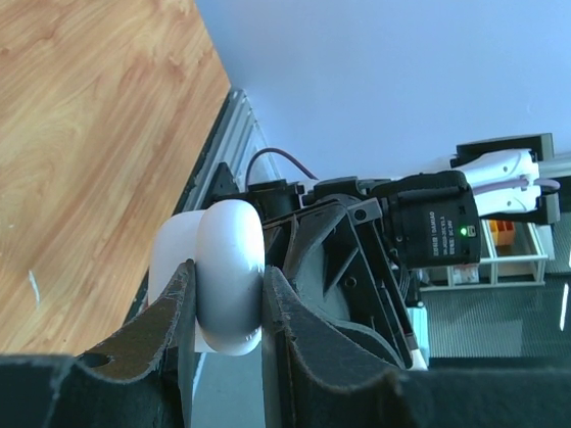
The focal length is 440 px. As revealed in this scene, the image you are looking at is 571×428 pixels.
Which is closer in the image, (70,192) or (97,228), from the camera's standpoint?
(70,192)

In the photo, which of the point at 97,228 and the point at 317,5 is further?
the point at 317,5

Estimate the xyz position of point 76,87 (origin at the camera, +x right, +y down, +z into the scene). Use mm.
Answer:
(-210, -127, 422)

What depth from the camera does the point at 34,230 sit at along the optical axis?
353 millimetres

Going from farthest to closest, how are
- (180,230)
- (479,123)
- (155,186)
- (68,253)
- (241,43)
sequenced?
(479,123) > (241,43) > (155,186) > (68,253) > (180,230)

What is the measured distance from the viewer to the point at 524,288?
4.371 m

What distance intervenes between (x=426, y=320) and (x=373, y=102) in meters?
4.013

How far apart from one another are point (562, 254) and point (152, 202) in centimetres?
476.3

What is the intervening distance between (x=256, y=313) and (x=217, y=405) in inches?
20.74

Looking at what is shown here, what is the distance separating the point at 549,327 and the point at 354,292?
4.690m

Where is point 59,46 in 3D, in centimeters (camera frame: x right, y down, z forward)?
(-21.9, -16.3, 40.7)

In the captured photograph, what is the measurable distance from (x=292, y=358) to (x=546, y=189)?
488 mm

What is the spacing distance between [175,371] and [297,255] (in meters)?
0.110

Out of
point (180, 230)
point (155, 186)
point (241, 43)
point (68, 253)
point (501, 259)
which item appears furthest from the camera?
point (501, 259)

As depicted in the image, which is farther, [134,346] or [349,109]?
[349,109]

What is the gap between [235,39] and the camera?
78.9cm

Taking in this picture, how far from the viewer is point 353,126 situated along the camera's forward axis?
889mm

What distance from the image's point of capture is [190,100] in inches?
25.59

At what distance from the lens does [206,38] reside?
73.1cm

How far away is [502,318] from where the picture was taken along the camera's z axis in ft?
14.168

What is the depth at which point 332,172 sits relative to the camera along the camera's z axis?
0.976 meters

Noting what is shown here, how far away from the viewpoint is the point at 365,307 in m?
0.229

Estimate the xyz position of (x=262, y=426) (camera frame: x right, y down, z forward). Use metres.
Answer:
(-0.041, 0.358, 0.738)
